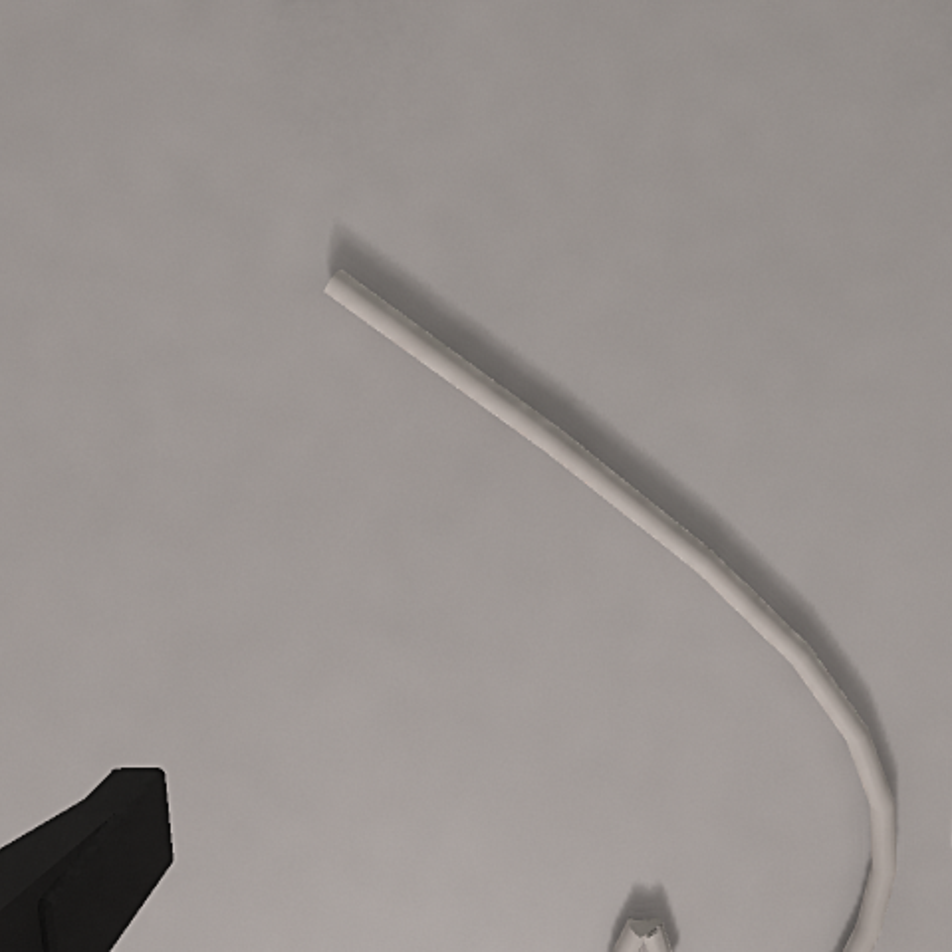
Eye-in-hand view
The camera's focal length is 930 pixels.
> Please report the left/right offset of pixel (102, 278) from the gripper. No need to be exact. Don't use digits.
three inches left
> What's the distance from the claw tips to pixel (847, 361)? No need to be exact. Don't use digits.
four inches
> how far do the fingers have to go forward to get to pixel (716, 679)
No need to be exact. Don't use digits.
three inches
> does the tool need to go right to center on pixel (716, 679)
yes
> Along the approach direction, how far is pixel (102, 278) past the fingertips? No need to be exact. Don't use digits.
three inches
